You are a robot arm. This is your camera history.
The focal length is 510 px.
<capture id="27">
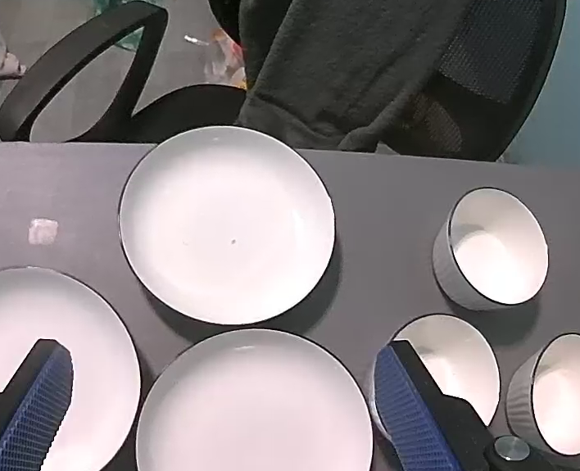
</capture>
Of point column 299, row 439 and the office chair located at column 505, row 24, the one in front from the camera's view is point column 299, row 439.
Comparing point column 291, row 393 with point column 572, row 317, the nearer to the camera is point column 291, row 393.
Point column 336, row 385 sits 37.1 cm from the camera.
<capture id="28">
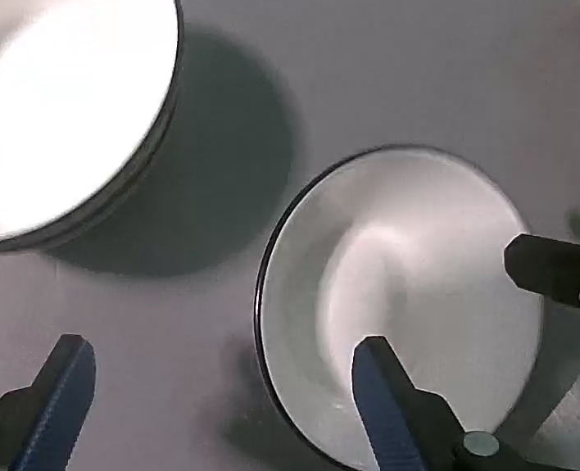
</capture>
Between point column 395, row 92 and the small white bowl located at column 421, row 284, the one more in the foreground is the small white bowl located at column 421, row 284.
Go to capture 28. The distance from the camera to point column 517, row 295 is 16.7 cm.
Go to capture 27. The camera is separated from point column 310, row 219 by 42.3 cm.
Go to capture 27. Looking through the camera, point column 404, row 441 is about 10.0 cm away.
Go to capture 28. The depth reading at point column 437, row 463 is 7.4 cm.
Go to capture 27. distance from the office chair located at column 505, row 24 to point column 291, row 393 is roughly 44.7 cm
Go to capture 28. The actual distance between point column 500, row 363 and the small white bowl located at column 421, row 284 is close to 4.5 cm.
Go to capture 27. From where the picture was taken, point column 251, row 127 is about 72.3 cm away.
